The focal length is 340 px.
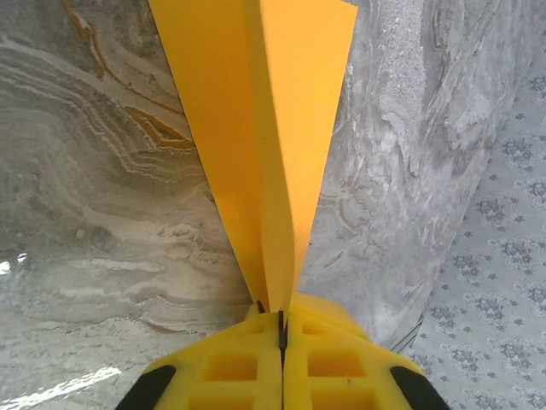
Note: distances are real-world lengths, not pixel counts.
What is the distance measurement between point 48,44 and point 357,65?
141 mm

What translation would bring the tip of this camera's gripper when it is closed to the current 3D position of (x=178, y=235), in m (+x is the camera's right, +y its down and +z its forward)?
(-0.038, -0.024, 0.033)

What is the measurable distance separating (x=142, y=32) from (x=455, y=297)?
698 millimetres

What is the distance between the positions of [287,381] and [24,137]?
0.266ft

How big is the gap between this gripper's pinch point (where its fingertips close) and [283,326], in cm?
1.5

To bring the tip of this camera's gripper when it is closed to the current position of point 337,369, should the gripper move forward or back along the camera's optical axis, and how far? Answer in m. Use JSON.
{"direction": "back", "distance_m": 0.021}

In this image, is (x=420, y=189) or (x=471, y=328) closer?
(x=420, y=189)

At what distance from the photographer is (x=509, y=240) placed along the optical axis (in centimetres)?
58.5

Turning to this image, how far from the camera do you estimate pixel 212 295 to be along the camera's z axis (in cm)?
15.4

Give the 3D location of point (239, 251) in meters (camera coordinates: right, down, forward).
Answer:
(-0.016, 0.019, 0.140)

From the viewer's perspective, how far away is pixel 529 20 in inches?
16.93

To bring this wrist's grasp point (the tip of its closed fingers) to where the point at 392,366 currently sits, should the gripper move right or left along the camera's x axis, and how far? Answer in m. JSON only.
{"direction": "right", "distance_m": 0.020}

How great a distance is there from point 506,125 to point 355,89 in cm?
56.9

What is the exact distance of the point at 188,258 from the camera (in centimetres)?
13.4

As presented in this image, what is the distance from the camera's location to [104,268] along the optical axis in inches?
4.25

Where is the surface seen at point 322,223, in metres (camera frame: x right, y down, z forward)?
(0.028, 0.011, 0.207)

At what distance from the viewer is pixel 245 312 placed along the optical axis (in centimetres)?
18.0

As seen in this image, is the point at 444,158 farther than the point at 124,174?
Yes

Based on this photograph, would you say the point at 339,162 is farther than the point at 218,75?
Yes

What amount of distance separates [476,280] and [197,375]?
26.76 inches

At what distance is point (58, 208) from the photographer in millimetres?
91

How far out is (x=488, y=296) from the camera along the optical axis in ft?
1.97

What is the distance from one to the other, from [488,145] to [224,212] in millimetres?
549

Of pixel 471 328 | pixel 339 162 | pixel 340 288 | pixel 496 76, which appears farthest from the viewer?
pixel 471 328

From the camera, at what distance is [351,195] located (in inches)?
8.80

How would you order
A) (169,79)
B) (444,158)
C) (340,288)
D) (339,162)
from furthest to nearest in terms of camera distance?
(444,158), (340,288), (339,162), (169,79)

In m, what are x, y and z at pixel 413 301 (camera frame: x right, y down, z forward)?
(0.218, 0.154, 0.533)
